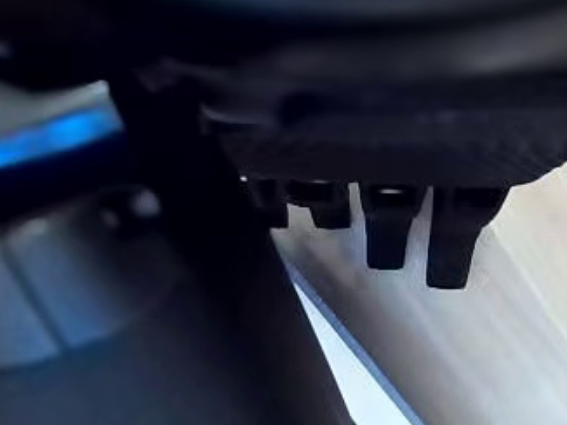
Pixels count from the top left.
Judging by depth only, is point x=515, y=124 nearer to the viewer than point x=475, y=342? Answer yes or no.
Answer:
yes
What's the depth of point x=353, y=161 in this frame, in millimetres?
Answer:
75 mm
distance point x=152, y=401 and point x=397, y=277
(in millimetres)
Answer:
120 mm
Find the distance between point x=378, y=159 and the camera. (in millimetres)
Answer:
74 mm
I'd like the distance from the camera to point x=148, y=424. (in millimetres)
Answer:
49 mm
